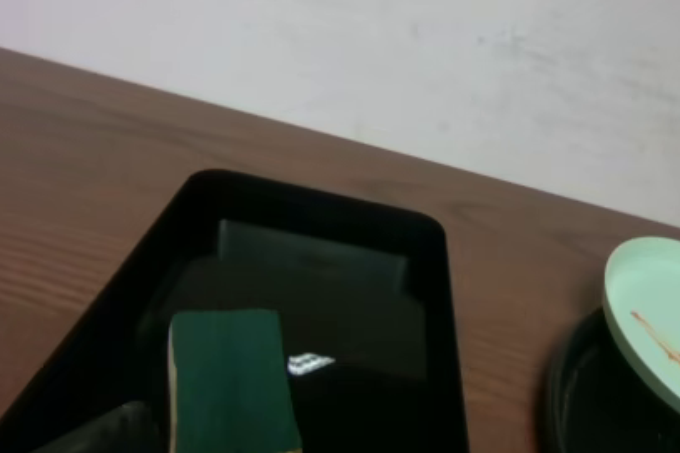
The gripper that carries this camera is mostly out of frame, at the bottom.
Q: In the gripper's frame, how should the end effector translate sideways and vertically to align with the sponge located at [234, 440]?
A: Shift 8.7 cm left and 12.3 cm down.
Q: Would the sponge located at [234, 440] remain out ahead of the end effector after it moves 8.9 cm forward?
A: Yes.
